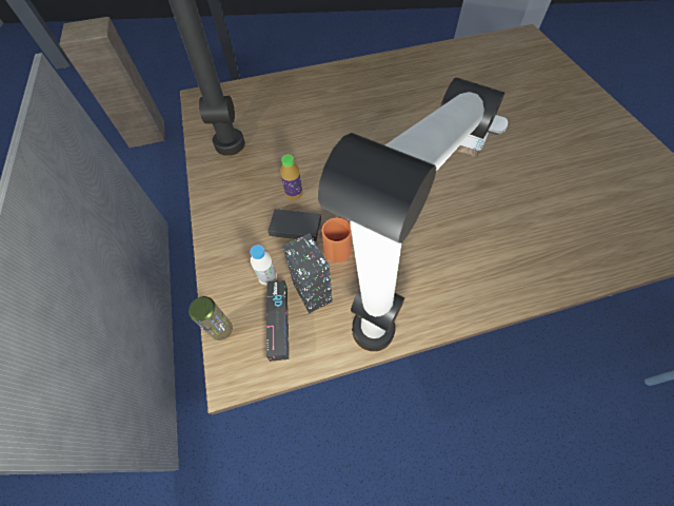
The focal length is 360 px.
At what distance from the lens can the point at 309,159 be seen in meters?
1.101

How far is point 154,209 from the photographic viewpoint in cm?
171.9

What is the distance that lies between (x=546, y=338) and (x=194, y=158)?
1.525m

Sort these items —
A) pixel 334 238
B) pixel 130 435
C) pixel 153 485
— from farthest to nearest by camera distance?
pixel 153 485
pixel 130 435
pixel 334 238

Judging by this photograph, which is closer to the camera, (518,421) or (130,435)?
(130,435)

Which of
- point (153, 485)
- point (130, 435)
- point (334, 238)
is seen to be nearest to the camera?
point (334, 238)

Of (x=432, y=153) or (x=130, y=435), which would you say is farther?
(x=130, y=435)

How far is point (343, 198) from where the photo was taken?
29.8 centimetres

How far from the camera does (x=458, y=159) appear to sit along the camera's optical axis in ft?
3.561

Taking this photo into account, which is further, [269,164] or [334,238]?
[269,164]

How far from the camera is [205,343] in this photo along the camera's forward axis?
0.813 metres

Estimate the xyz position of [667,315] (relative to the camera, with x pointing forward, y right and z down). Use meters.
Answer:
(1.539, 1.421, 0.270)

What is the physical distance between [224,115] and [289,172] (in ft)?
0.875

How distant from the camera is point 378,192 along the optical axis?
0.282m

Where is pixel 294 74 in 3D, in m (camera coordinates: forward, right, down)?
(1.329, -0.159, -0.663)

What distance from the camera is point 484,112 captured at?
0.539m

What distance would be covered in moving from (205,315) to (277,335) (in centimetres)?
15.9

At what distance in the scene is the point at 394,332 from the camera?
0.781 m

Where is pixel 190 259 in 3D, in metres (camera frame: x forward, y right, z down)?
(1.744, -0.716, 0.033)

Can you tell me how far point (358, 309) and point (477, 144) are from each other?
47.2cm

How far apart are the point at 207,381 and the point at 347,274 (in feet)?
1.296

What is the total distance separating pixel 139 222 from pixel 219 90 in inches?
31.60

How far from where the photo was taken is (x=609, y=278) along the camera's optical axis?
0.870m
